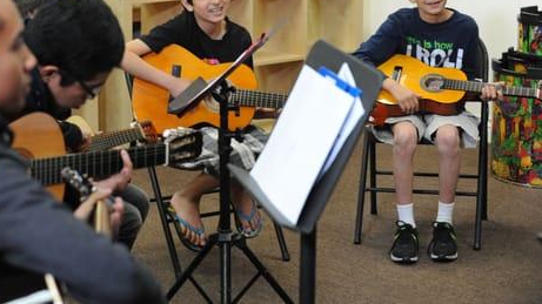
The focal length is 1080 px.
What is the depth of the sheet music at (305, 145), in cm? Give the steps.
Opposite edges: (346, 64), (270, 214)
Physical size ≈ 32.4 cm
Apparent size = √((346 − 270)² + (214 − 64)²) = 168 px
Distance = focal length × physical size ÷ apparent size = 1080 × 32.4 ÷ 168 = 208.3 cm
